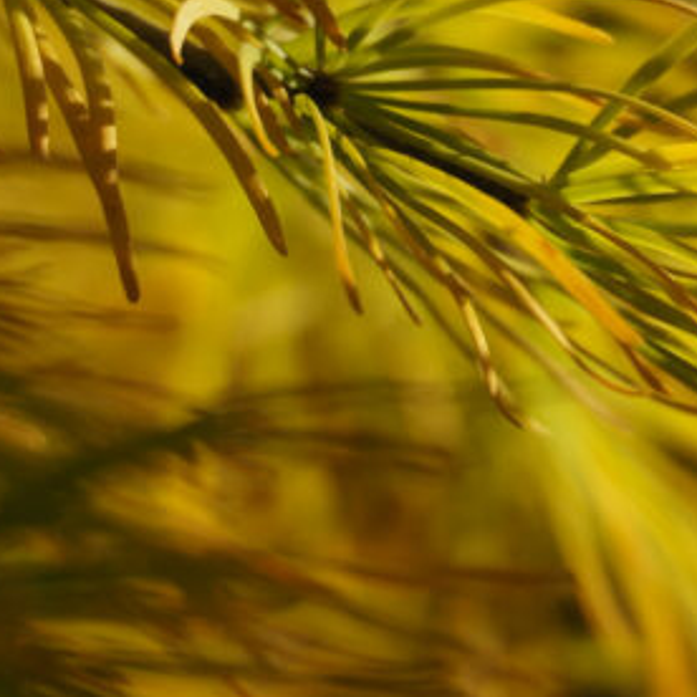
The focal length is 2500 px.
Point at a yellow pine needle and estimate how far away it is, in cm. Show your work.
Location: (332, 200)
Edge pixels: (309, 99), (354, 309)
Apparent size = sqrt((354 - 309)^2 + (309 - 99)^2) = 215 px
Real size: about 1.8 cm
Distance = focal length * real size / apparent size = 2500 * 1.8 / 215 = 20.9 cm
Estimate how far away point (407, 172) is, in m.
0.231
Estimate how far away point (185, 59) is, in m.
0.230
